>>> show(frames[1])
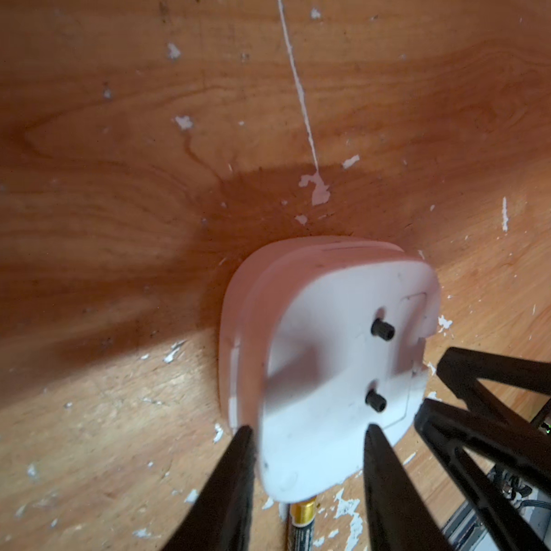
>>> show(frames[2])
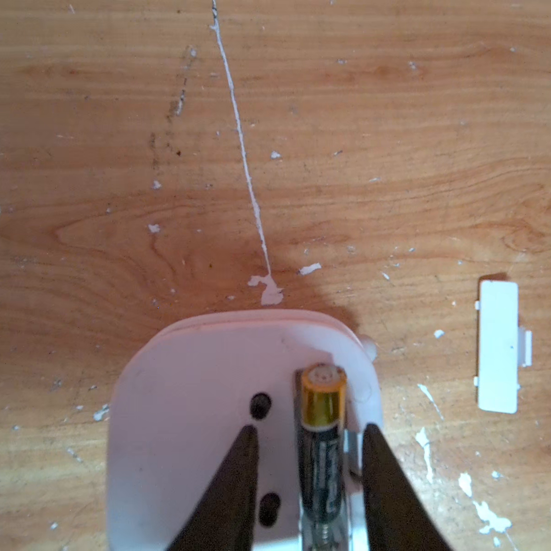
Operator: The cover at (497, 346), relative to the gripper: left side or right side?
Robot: The side of the gripper that the cover at (497, 346) is on is the right.
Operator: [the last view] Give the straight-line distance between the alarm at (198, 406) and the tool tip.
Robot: Distance from the fingertips to the alarm at (198, 406): 1.4 inches.
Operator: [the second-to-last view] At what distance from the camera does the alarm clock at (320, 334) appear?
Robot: The z-distance from the camera to the alarm clock at (320, 334) is 3.9 inches.
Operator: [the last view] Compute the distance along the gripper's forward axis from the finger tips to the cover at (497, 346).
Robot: The fingertips would come level with the cover at (497, 346) after a forward move of 2.1 inches.
